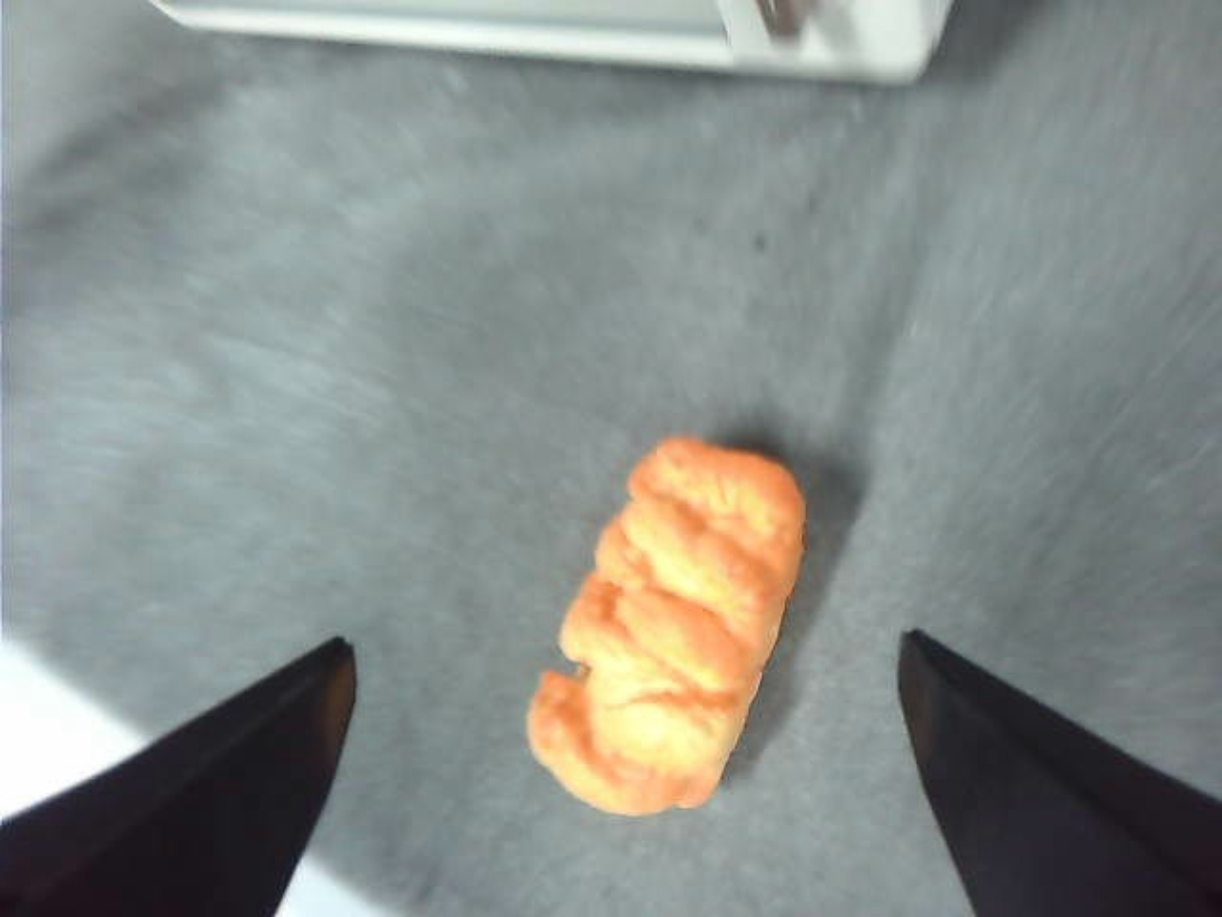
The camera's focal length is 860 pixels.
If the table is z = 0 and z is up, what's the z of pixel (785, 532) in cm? 3.2 cm
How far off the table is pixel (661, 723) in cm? 4.0 cm
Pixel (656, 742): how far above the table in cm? 4.0 cm
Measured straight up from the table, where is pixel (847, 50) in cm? 3.8 cm
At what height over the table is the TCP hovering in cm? 14.7 cm
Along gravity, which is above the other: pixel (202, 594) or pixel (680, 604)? pixel (680, 604)
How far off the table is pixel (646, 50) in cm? 2.8 cm
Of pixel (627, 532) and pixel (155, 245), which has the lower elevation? pixel (155, 245)
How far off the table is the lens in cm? 26.6 cm
